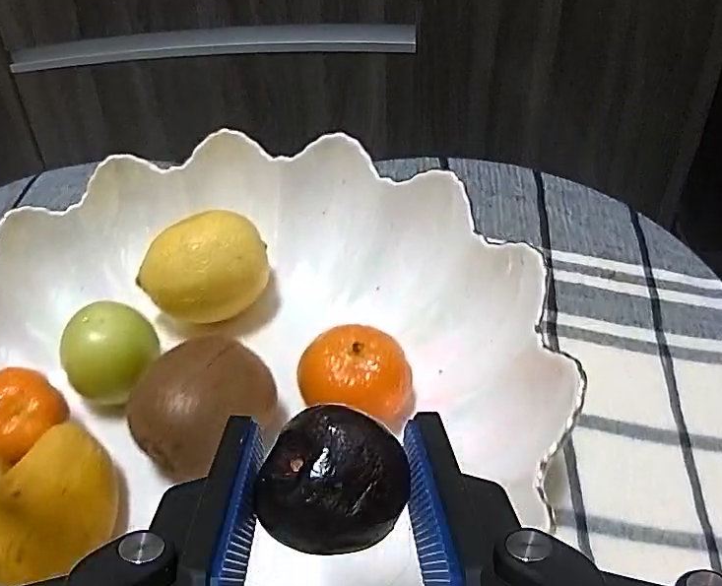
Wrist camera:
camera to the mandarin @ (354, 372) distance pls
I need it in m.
0.240 m
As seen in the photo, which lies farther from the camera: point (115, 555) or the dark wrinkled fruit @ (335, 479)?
the dark wrinkled fruit @ (335, 479)
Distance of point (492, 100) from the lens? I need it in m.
0.757 m
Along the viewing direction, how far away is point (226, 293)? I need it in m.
0.275 m
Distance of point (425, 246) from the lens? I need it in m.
0.288 m
